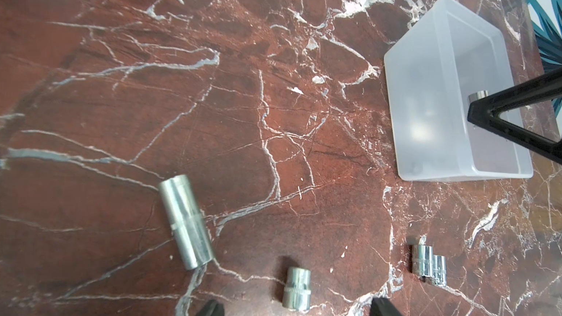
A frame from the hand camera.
Prompt: In the picture, would the short socket at 298,289 be moved right or left to get to the long socket at 188,222?
Response: left

Prompt: Quick one: in the image, is the short socket at 298,289 down or up from the long socket at 188,222?
Response: down

